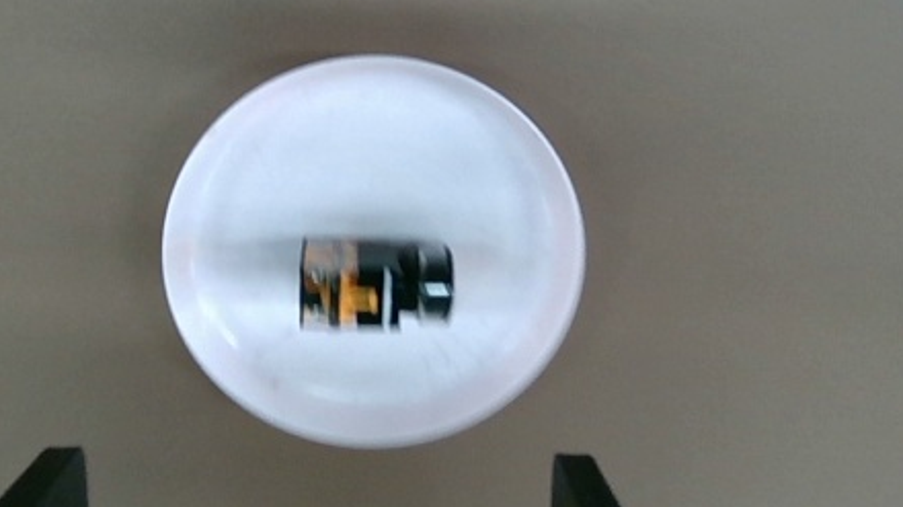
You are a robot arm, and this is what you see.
- I'm trying to aim at the plate at (x=374, y=128) — tell me the sideways and up/down shift. Answer in millimeters. Roughly is fine. Reply in plain English.
- Translate 11 mm to the right and 62 mm up.
- If we only count the gripper's forward direction, how far is the plate at (x=374, y=128) from the fingertips, in millimeters? Roughly is fine. Reply in plain English.
- About 192 mm along the axis.
